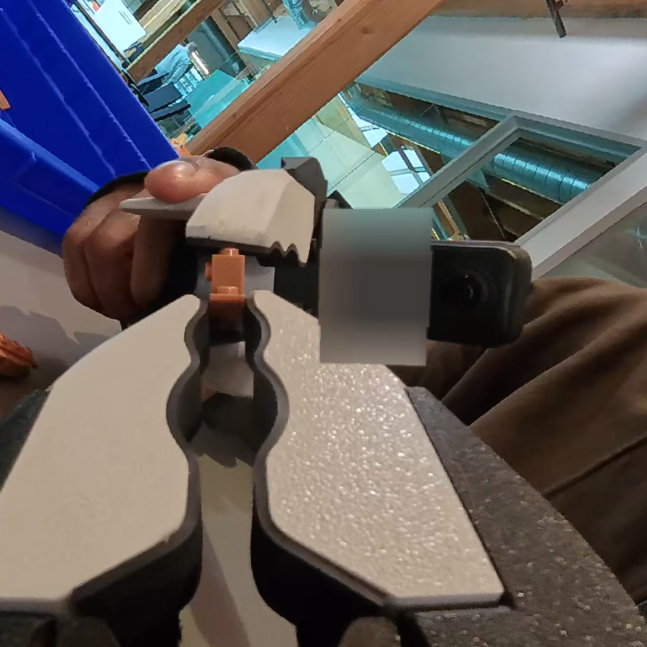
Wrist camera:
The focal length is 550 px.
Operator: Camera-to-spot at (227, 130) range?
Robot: 71.9 inches
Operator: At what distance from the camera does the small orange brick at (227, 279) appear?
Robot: 5.2 inches
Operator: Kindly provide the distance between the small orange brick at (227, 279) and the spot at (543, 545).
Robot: 3.4 inches
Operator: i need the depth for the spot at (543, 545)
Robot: 2.9 inches
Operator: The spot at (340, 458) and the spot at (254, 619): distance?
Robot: 9.3 inches
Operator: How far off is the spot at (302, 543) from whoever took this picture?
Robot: 2.7 inches
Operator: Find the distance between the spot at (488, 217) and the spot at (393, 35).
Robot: 133.1 inches
